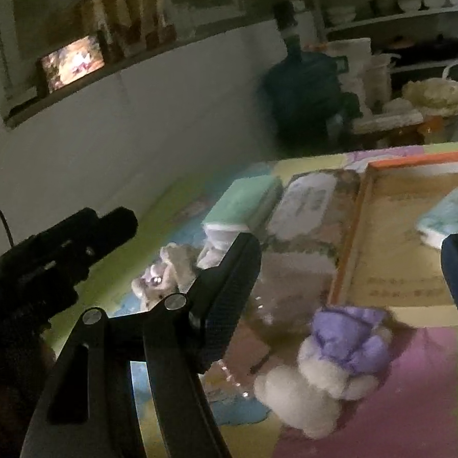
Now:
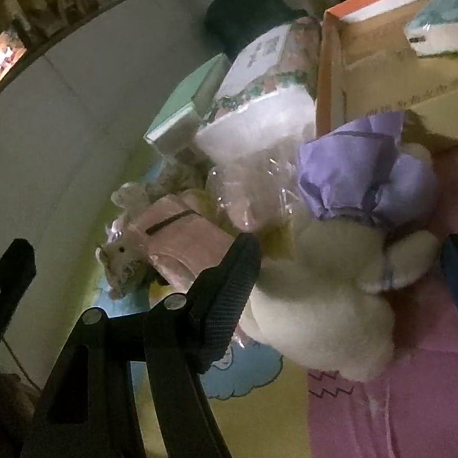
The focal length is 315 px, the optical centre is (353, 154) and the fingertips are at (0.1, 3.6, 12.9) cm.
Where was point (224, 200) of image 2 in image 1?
[257, 303]
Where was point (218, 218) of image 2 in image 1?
[250, 315]
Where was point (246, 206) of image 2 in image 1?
[271, 312]
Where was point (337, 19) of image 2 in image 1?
[376, 171]
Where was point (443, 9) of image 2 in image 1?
[449, 221]
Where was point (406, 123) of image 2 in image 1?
[384, 318]
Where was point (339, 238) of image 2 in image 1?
[326, 370]
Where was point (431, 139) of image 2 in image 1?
[397, 324]
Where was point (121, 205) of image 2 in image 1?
[166, 260]
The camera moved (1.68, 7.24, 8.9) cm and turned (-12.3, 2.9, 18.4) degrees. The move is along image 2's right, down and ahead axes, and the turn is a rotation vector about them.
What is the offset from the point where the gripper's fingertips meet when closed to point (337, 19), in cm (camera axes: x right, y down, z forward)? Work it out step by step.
Same point in image 1: (376, 171)
Lens distortion: too large to triangulate
Depth by eye ≈ 31.6 cm
Right of the camera ≈ -1.7 cm
Down from the camera ≈ -14.4 cm
From the fingertips = (right, down, depth) - fingertips = (-1.7, -14.4, 31.6) - (0.1, 3.6, 12.9) = (-1.8, -18.0, 18.7) cm
Is that point where the fingertips would close? no
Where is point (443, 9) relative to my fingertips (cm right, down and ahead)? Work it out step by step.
Same point in image 1: (449, 221)
Lens distortion: too large to triangulate
Depth by eye ≈ 19.4 cm
Right of the camera ≈ 6.2 cm
Down from the camera ≈ -10.0 cm
From the fingertips = (right, down, depth) - fingertips = (6.2, -10.0, 19.4) - (0.1, 3.6, 12.9) = (6.1, -13.6, 6.5) cm
Is that point where the fingertips would close? no
